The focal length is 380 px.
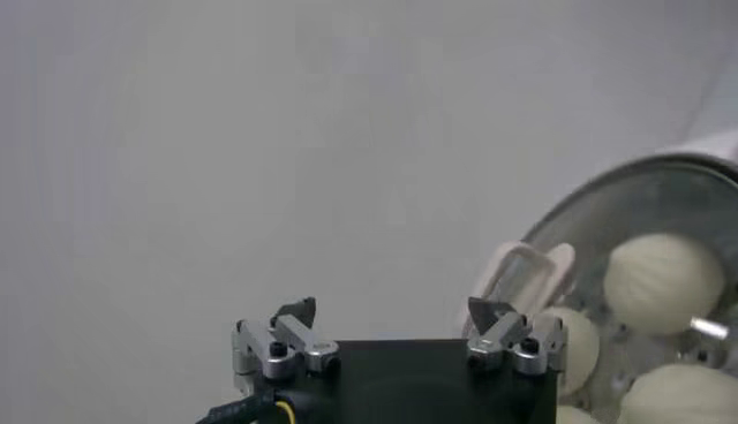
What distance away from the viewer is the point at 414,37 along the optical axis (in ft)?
1.92

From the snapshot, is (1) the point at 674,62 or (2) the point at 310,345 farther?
(1) the point at 674,62

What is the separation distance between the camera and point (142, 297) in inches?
21.74

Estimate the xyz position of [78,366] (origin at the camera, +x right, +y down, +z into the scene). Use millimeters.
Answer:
(-429, 221, 547)

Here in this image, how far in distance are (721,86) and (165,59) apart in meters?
0.86

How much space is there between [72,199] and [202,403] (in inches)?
14.02

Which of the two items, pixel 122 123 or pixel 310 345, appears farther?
pixel 122 123

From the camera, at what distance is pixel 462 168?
22.87 inches

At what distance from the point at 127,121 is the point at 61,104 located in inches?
3.75

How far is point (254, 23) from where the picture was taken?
574 mm

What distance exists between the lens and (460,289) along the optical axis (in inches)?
22.69

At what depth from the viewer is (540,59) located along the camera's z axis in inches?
23.59

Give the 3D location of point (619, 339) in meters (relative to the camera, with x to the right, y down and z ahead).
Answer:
(0.201, 0.100, 0.304)

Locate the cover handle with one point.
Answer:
(525, 273)

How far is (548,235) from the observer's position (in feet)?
1.22

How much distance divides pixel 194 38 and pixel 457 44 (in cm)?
40.2

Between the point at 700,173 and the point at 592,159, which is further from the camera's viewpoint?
the point at 592,159

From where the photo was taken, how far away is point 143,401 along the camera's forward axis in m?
0.55
